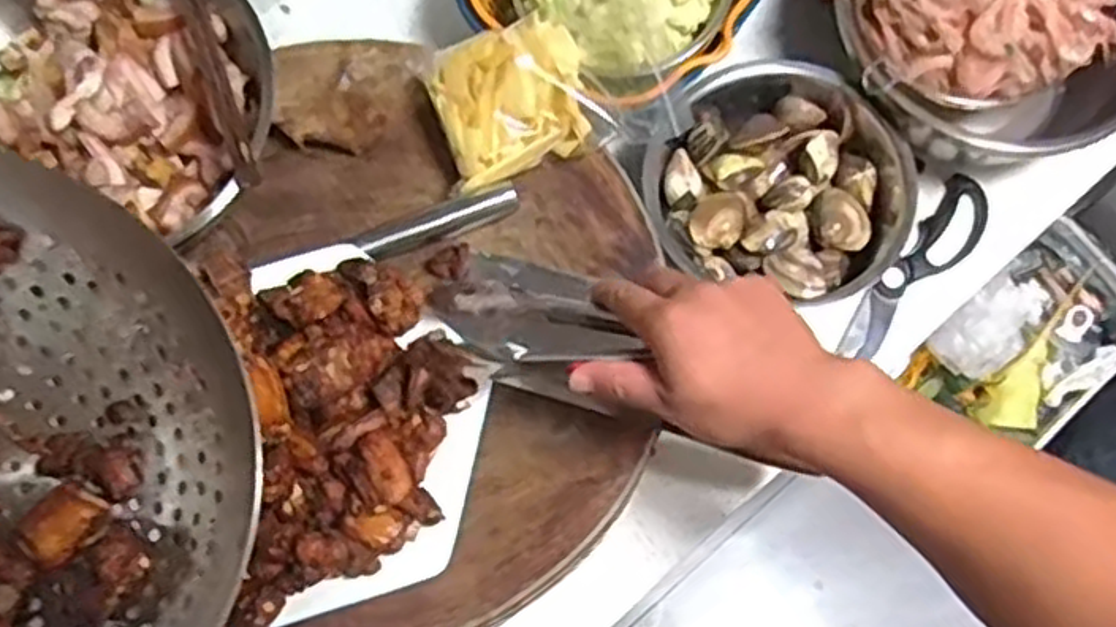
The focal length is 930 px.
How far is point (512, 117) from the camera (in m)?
0.651
